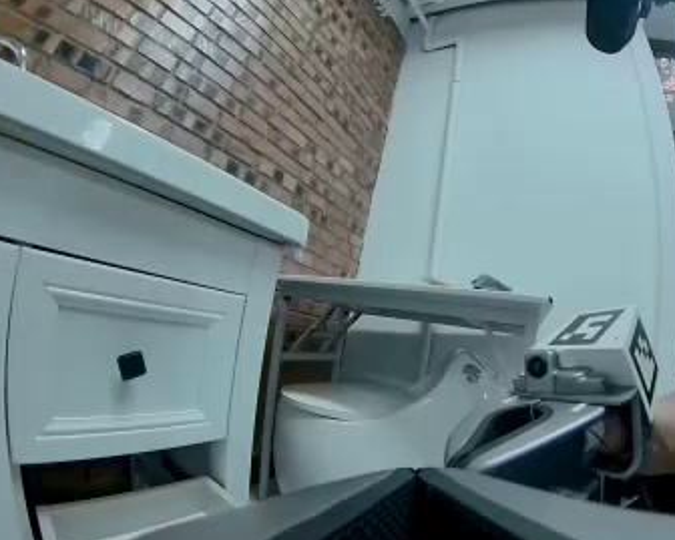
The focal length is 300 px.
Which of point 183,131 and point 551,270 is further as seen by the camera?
point 551,270

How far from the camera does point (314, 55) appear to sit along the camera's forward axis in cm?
117.8

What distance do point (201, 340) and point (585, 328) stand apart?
445 mm

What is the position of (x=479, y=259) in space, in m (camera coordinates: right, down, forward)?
(0.567, -0.050, 1.139)

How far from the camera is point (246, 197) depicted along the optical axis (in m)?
0.42

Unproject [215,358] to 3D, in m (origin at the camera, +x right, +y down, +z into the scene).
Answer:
(-0.177, 0.122, 0.422)

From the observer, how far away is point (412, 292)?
0.62 m

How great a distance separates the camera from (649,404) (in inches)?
4.90

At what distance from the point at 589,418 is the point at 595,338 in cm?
6.8

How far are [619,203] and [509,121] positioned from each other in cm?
62.7

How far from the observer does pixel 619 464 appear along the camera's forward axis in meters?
0.12

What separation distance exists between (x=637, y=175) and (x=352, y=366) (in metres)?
1.44

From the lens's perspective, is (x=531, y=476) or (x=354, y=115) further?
(x=354, y=115)

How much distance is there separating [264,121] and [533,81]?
4.129 ft

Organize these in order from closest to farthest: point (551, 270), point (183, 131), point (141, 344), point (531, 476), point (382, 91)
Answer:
point (531, 476)
point (141, 344)
point (183, 131)
point (551, 270)
point (382, 91)

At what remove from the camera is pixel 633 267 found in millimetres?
778

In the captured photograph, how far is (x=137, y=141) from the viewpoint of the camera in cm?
30.6

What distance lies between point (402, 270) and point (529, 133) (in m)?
0.85

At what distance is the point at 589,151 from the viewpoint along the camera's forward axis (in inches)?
38.07

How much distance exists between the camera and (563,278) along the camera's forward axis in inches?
36.60

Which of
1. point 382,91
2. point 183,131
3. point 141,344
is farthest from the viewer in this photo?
point 382,91

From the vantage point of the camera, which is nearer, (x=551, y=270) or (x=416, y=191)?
(x=551, y=270)

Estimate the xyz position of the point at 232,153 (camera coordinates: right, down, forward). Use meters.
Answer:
(-0.337, -0.368, 0.950)
